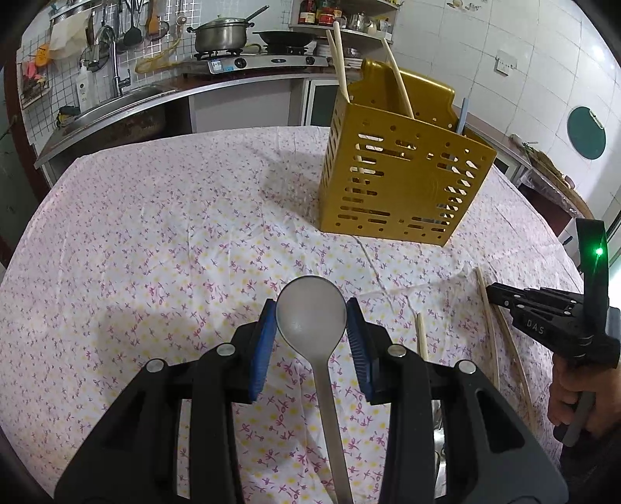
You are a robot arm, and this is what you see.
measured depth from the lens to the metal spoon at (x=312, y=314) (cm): 11.8
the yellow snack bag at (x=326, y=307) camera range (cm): Not in the image
